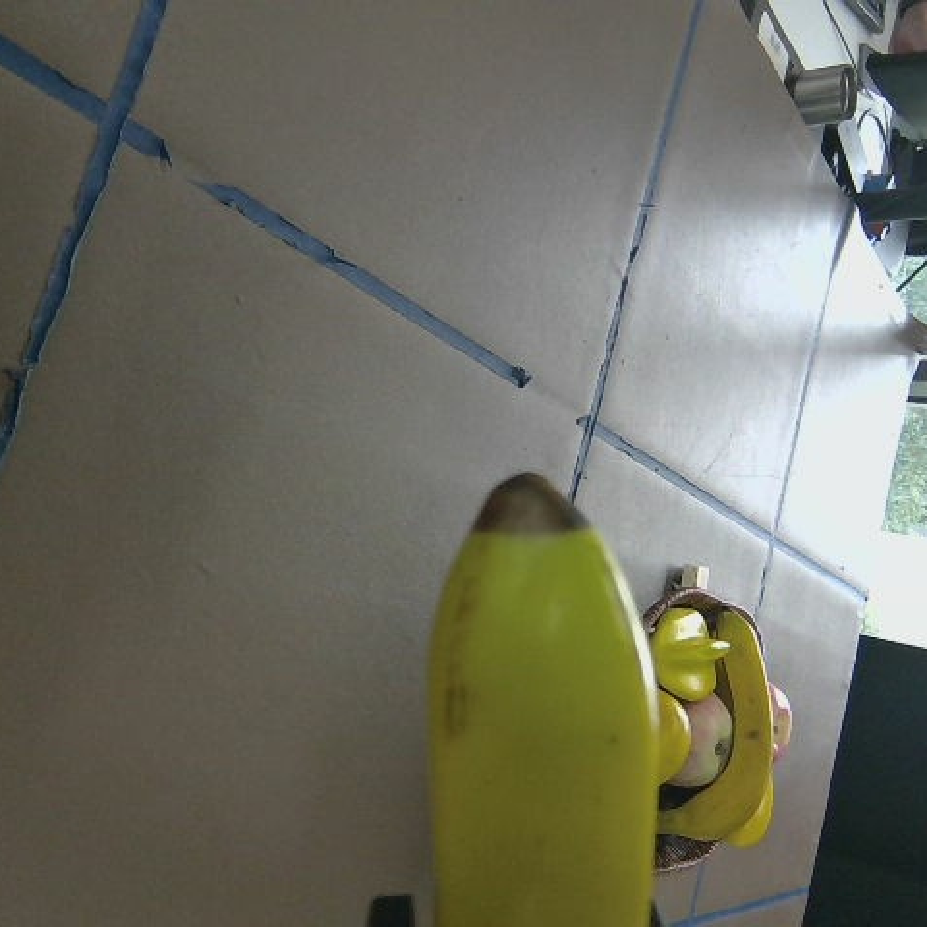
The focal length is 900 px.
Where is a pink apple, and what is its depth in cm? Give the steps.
Position in the image: (709, 715)
Edge pixels: (696, 785), (713, 696)
Apparent size = √((713 − 696)² + (785 − 696)²) = 91 px
True size ≈ 6.9 cm
Depth = focal length × true size / apparent size = 900 × 6.9 / 91 = 68.2 cm
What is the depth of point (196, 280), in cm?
39.4
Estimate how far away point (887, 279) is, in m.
1.173
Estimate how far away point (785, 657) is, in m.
1.024
